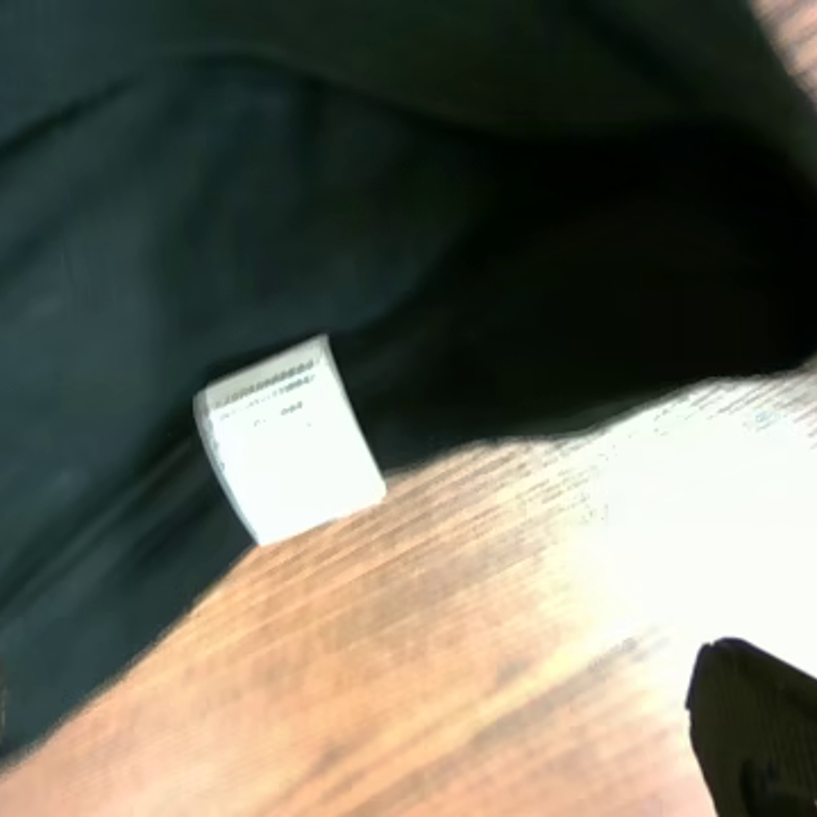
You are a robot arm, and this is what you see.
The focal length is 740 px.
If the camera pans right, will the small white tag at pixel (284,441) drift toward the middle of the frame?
no
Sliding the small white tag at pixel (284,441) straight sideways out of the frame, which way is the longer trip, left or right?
right
